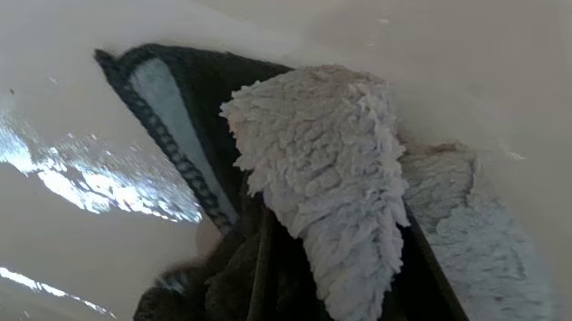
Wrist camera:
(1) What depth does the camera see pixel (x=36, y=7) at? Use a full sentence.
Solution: Pixel (x=36, y=7) has a depth from the camera of 148 millimeters.
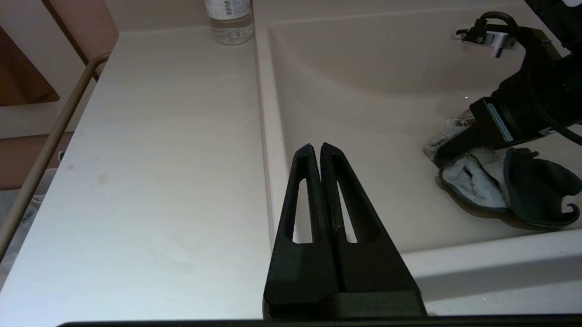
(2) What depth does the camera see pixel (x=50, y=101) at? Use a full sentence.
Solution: Pixel (x=50, y=101) has a depth from the camera of 599 millimeters.
